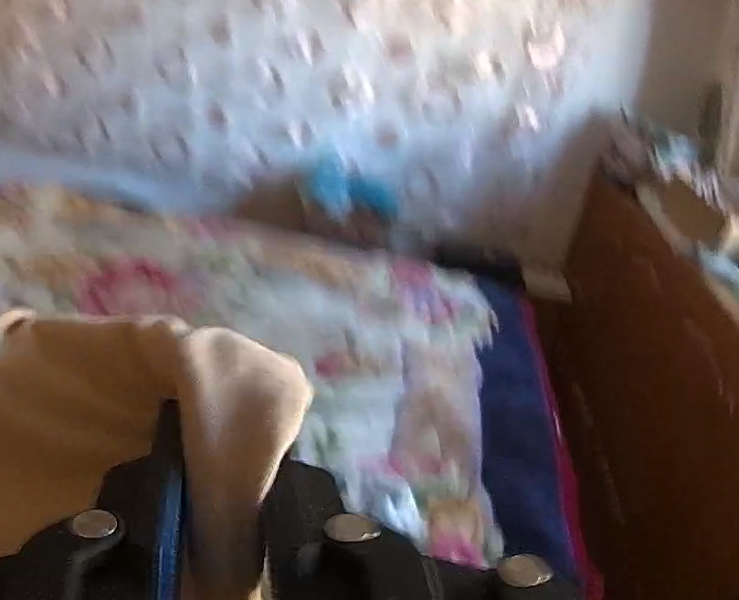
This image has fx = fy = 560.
Camera-to-point x=313, y=375 range? No need to be exact.
Answer: Approx. 1.0 m
Camera-to-point x=248, y=133 range? No need to be exact.
Answer: Approx. 1.9 m
Camera-to-point x=24, y=114 range? No need to be exact.
Answer: Approx. 1.8 m
Camera-to-point x=168, y=23 range? No need to be exact.
Answer: Approx. 1.7 m
